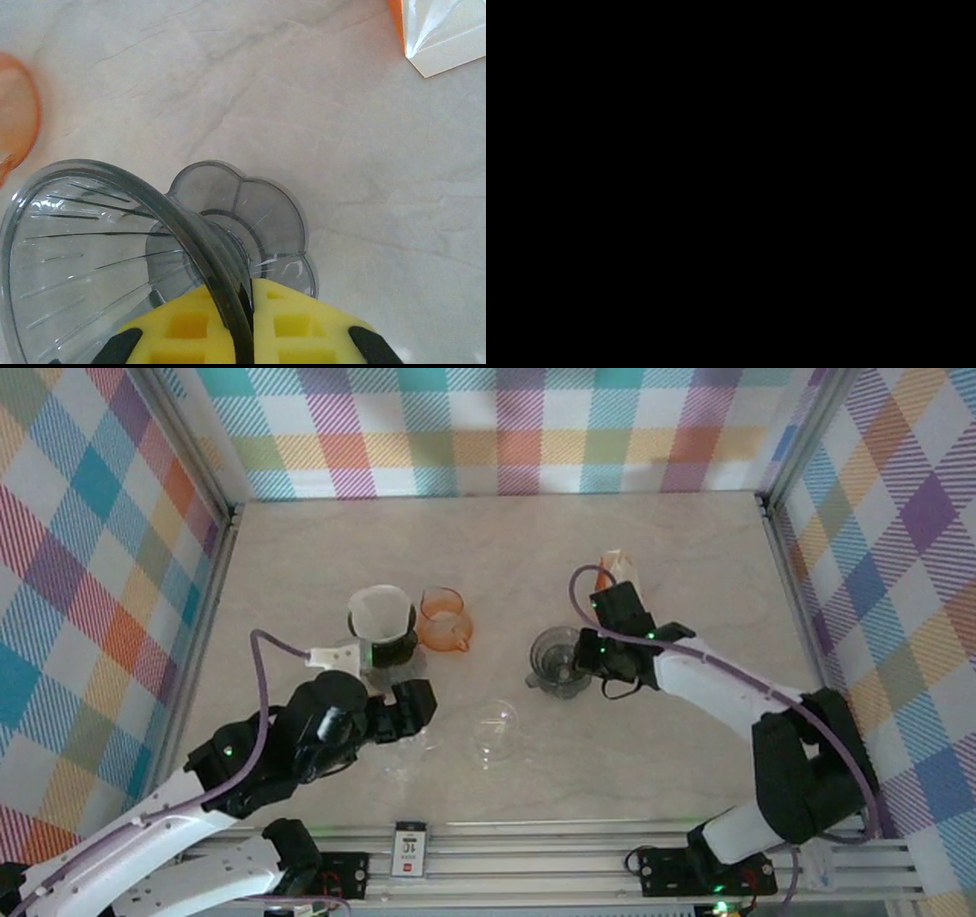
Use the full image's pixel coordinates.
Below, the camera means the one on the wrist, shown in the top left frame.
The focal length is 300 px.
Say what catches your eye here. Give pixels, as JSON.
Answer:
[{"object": "grey dripper", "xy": [92, 251]}]

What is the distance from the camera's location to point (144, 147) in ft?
0.70

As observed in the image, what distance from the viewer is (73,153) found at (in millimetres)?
239

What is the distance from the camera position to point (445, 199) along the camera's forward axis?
149mm

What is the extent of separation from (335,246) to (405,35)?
0.373 feet

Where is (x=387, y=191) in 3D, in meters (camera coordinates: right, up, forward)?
(0.079, -0.004, 0.158)

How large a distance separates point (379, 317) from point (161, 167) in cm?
16.3

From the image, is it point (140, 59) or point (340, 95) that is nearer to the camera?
point (340, 95)

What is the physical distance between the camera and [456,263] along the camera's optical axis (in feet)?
0.48

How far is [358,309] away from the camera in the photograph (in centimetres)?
16.4

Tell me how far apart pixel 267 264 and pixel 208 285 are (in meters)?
0.11

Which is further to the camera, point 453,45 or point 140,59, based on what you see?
point 140,59

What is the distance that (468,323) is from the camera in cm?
14.6

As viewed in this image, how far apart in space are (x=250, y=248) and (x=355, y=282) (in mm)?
61

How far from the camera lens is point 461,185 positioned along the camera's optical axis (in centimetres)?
14.7

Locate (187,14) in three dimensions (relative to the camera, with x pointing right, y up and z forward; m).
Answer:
(-0.035, 0.114, 0.200)

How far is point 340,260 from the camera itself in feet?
0.55

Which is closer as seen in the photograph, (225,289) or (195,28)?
(225,289)
